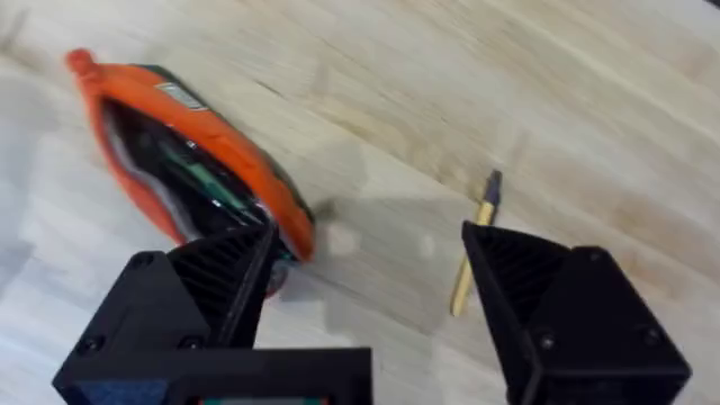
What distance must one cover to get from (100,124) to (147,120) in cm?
2.9

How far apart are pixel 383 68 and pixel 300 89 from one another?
0.081 metres

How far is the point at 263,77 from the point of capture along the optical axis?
1.258 ft

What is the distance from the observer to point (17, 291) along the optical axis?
35.3cm

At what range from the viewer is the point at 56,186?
0.360 m

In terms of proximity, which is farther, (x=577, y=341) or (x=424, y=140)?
(x=424, y=140)

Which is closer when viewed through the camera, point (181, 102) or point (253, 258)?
point (253, 258)

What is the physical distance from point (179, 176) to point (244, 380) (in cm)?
26.1

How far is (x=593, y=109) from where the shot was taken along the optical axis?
0.420 m

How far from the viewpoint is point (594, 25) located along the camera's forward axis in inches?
16.68

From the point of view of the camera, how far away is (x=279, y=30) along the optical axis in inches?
15.23

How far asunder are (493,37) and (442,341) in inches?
11.92

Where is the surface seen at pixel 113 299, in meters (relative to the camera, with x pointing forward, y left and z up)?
(0.126, 0.077, -0.032)

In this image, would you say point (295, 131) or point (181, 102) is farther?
point (295, 131)

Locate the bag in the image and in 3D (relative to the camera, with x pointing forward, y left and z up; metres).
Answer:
(192,169), at (0.322, 0.135, 0.021)

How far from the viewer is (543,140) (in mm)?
413

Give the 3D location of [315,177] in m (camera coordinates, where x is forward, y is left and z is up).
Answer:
(0.386, 0.046, 0.018)

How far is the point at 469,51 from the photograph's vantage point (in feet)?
1.336
